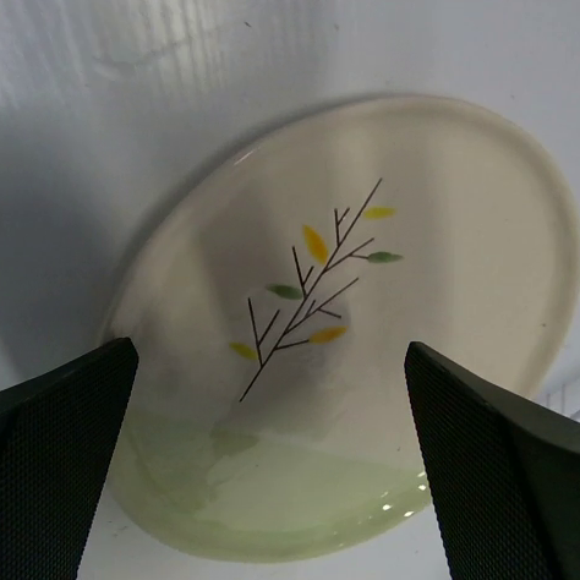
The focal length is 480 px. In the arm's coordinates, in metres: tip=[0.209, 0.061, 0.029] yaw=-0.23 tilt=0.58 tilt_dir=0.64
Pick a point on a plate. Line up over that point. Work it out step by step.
Plate: at (383, 224)
Where the gripper would land: (249, 321)
Gap right in the picture ≈ 0.050 m
Gap up in the picture ≈ 0.029 m
Picture right, in the arm's axes = (cos(yaw), sin(yaw)) = (cos(-0.23), sin(-0.23)) = (0.974, -0.228)
Picture up, in the arm's axes = (-sin(yaw), cos(yaw)) = (0.228, 0.974)
Move = gap right × picture right + gap up × picture up = 0.050 × (0.974, -0.228) + 0.029 × (0.228, 0.974) = (0.055, 0.017) m
New position = tip + move = (0.209, 0.061) + (0.055, 0.017) = (0.264, 0.078) m
Distance to move = √(0.055² + 0.017²) = 0.058 m
Lined up before the move (within 0.02 m)? 0.058 ≥ 0.02, so no
